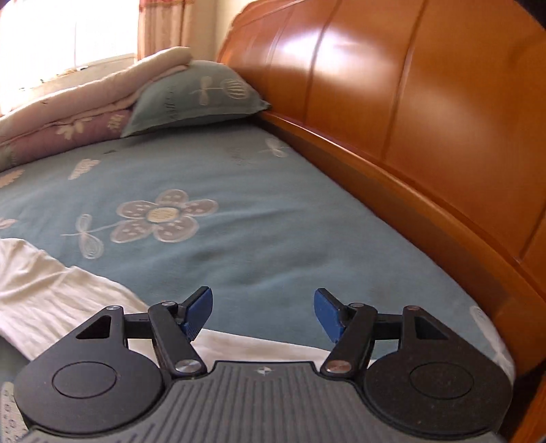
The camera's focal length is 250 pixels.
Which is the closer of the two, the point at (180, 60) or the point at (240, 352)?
The point at (240, 352) is nearer.

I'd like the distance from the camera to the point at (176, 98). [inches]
25.0 in, roughly.

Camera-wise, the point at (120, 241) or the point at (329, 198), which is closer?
I'd say the point at (120, 241).

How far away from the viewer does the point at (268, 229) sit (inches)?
Somewhere near 12.4 in.

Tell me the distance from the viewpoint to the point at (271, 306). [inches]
Somewhere near 8.7 in.

